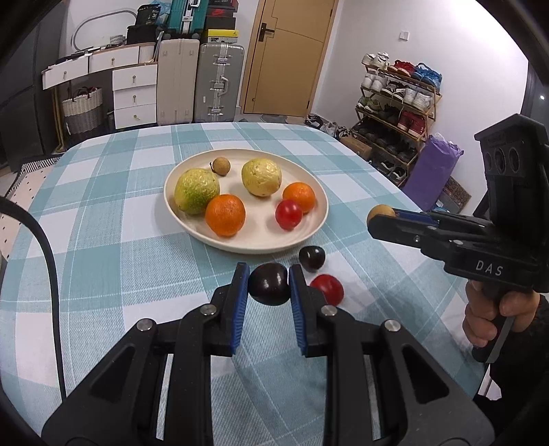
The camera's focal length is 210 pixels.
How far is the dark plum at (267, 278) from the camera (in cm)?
11.7
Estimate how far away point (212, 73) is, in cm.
125.6
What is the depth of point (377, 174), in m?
0.42
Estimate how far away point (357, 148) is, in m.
1.48
